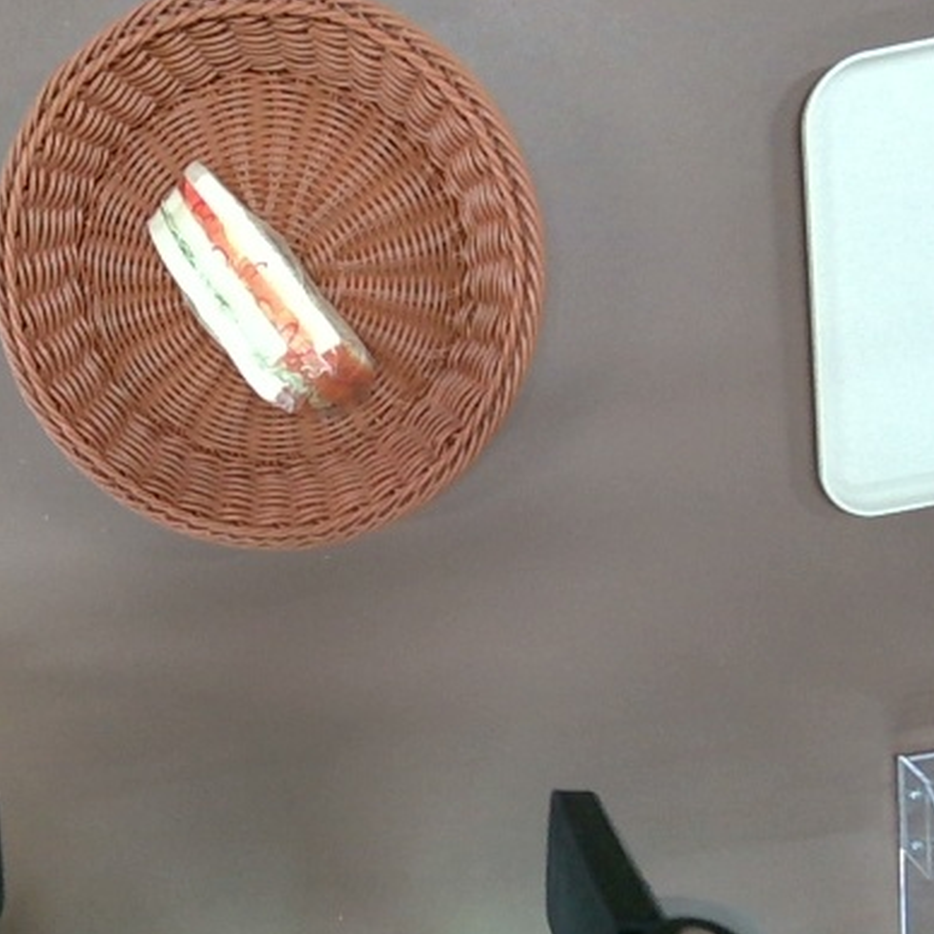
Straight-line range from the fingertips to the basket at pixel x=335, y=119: 43.5 cm.
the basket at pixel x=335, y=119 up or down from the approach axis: Up.
